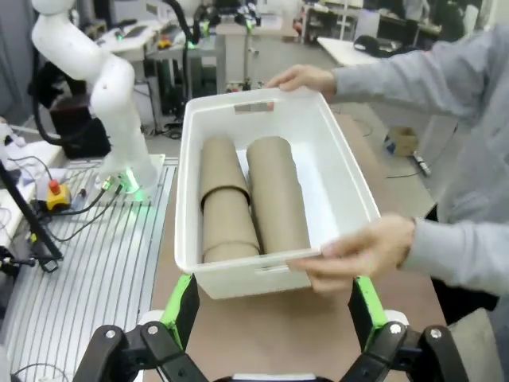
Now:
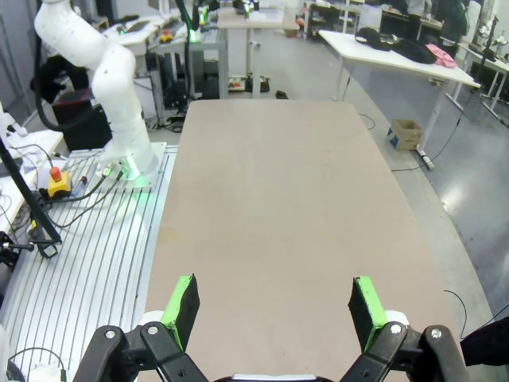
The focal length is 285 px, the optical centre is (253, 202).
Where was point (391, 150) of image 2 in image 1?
[388, 157]
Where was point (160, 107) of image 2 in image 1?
[157, 114]
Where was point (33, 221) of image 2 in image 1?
[33, 235]
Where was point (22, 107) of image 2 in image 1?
[19, 111]
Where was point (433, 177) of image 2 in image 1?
[430, 184]
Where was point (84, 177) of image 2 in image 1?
[83, 190]
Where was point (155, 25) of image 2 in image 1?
[153, 31]
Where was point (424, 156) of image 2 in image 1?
[421, 162]
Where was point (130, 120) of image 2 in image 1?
[130, 135]
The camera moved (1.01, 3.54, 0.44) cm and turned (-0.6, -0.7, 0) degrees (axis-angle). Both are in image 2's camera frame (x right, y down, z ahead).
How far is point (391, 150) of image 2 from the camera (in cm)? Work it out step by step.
Match in image 1: (388, 157)
Lens distortion: too large to triangulate
Depth ≈ 239.6 cm
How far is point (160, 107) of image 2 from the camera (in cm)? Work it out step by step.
Match in image 1: (157, 114)
Lens distortion: too large to triangulate
Depth ≈ 218.7 cm
